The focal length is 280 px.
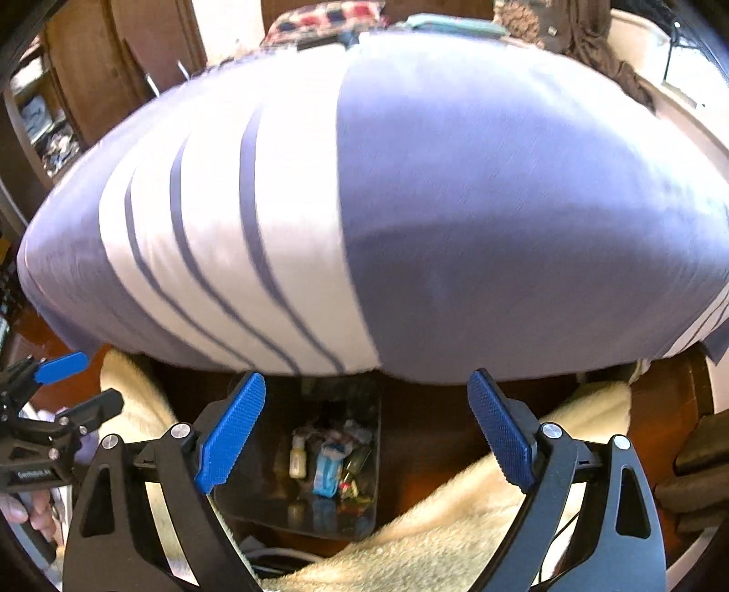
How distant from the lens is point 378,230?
0.416 ft

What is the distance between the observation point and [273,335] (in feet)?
0.720

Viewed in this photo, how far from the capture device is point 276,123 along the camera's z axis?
122 mm

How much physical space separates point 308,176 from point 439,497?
1.186 feet

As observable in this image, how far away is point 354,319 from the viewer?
18.1 cm

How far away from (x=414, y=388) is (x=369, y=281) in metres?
0.330

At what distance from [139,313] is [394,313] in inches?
9.34

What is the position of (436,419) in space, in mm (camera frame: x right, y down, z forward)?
(116, 190, 408)

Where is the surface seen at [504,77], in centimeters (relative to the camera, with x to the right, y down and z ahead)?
(9.8, -15.5, 13.0)

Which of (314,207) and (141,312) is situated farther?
(141,312)

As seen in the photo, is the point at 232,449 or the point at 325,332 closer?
the point at 232,449

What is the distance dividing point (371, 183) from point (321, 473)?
1.548 feet

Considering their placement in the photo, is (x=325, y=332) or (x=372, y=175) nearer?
(x=372, y=175)

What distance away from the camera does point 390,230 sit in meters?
0.126

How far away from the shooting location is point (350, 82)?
0.132 meters

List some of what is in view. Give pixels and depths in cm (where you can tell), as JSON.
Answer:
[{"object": "blue packet", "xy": [327, 469], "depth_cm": 42.4}, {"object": "small yellow bottle", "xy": [297, 458], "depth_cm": 44.1}, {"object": "cream fluffy rug", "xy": [456, 528], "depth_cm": 20.3}, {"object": "black trash bin", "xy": [255, 478]}]

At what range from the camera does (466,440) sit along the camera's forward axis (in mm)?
389

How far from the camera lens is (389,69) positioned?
0.465 ft
